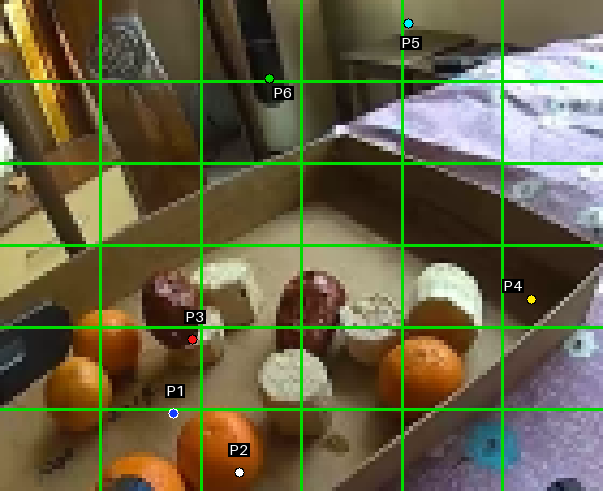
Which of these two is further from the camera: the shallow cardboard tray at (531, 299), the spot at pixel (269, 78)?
the spot at pixel (269, 78)
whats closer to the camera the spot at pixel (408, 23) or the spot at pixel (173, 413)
the spot at pixel (173, 413)
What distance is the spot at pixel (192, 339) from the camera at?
approximately 0.239 metres
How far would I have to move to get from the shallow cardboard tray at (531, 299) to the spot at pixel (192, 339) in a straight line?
approximately 0.164 metres
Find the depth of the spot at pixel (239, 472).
approximately 0.183 metres
